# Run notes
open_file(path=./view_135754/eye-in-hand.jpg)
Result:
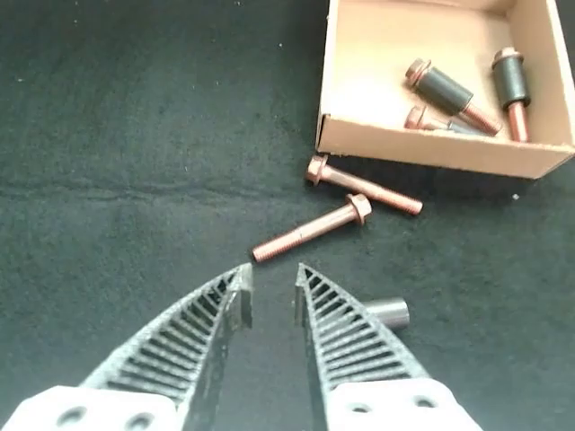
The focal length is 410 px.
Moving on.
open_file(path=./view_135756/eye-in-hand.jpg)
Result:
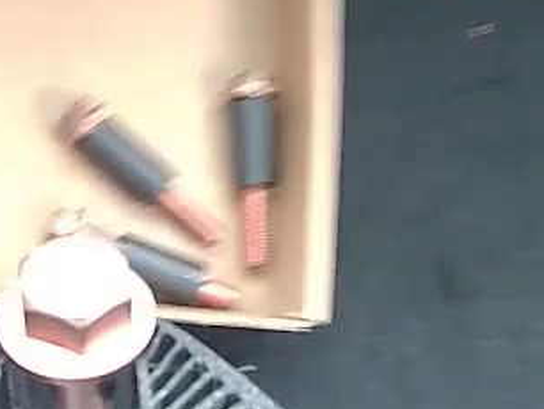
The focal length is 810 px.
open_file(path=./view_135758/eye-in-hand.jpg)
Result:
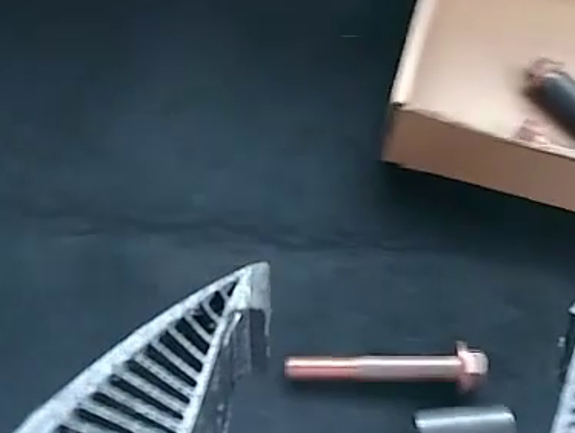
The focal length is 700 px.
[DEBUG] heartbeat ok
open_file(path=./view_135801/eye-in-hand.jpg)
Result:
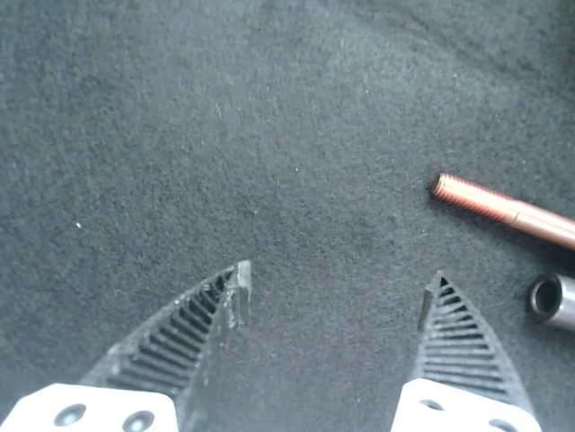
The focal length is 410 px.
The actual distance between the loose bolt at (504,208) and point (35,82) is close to 6.5 in.
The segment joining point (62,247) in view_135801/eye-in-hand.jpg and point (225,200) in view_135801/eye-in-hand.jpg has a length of 2.2 in.
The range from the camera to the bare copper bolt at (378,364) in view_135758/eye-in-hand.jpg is 10.3 in.
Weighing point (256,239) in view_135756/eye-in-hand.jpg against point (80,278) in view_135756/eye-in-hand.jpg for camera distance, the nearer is point (80,278) in view_135756/eye-in-hand.jpg.
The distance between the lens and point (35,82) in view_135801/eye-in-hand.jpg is 5.5 in.
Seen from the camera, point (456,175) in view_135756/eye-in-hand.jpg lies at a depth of 13.5 in.
